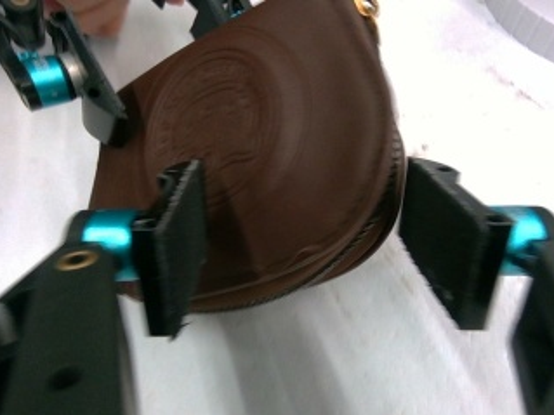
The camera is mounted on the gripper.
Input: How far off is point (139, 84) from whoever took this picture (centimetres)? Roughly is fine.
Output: 13 cm
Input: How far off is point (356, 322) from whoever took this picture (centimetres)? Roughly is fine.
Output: 12 cm
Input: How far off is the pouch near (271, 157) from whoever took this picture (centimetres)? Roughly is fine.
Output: 9 cm
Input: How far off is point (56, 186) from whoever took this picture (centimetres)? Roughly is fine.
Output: 17 cm
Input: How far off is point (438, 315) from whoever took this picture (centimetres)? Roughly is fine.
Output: 12 cm
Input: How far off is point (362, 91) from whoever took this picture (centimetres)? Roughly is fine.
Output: 9 cm
